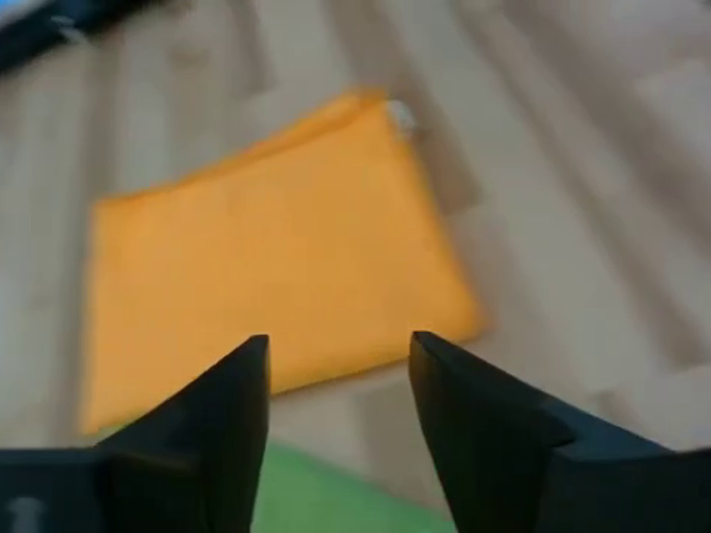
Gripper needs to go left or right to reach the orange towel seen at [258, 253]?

left

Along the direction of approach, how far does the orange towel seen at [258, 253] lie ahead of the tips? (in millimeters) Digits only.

162

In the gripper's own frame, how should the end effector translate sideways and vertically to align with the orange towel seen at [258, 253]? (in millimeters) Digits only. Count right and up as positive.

[-30, -28]

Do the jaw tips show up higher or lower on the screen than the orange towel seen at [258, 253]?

lower

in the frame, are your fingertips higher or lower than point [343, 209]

lower

